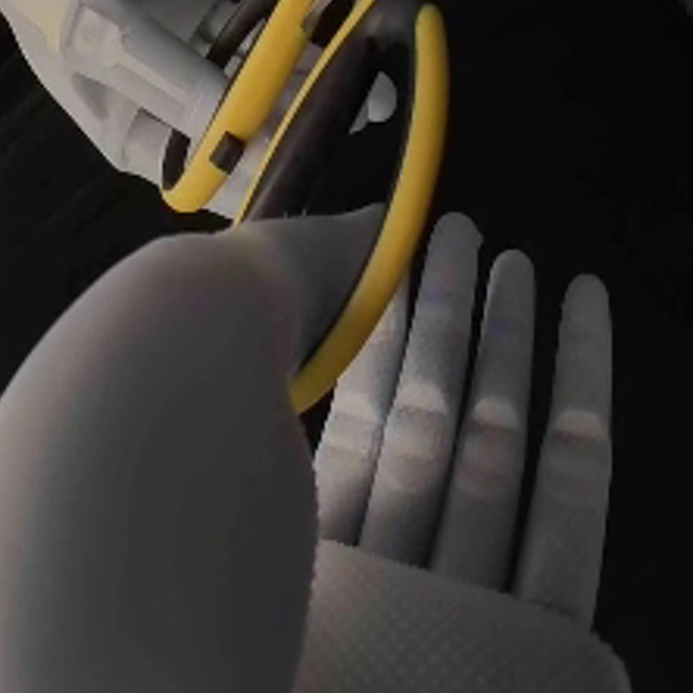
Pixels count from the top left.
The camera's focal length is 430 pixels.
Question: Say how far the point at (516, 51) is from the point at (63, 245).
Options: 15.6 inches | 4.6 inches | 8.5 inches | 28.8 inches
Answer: 28.8 inches

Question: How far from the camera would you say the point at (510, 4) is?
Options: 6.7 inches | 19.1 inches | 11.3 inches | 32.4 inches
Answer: 19.1 inches

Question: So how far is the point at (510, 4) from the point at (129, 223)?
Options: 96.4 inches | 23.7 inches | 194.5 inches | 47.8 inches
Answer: 23.7 inches

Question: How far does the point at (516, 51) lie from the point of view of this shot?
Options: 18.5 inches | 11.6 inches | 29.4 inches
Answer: 18.5 inches

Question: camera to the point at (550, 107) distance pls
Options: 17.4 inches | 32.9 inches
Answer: 17.4 inches

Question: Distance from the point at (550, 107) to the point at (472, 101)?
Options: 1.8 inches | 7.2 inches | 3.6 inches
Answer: 3.6 inches

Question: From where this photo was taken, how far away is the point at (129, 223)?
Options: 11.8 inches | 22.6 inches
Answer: 22.6 inches

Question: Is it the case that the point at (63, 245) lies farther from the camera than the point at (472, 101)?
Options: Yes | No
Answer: Yes

